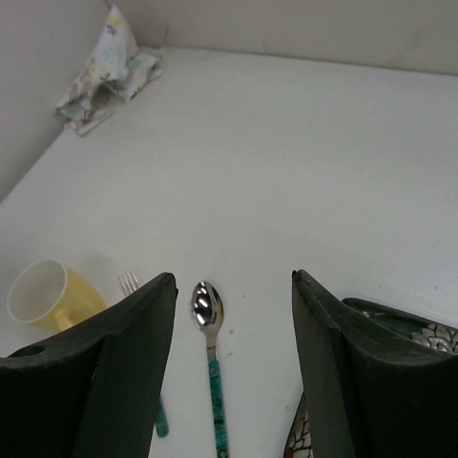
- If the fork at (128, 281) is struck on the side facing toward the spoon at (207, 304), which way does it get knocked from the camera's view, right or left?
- left
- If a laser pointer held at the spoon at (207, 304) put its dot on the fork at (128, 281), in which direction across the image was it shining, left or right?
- left
